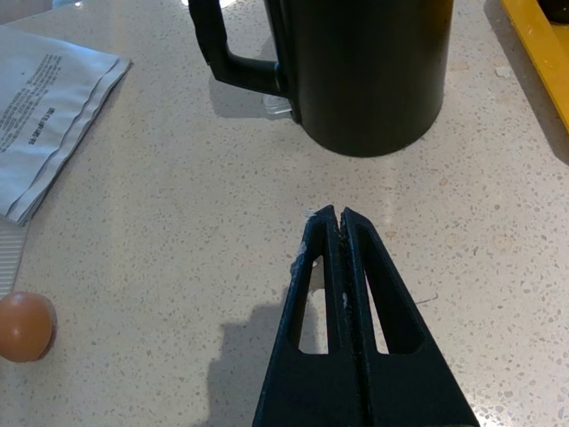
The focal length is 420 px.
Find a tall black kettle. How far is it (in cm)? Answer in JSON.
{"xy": [364, 73], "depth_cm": 28.7}
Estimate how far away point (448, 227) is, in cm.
33.4
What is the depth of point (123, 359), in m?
0.348
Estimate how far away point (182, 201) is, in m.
0.388
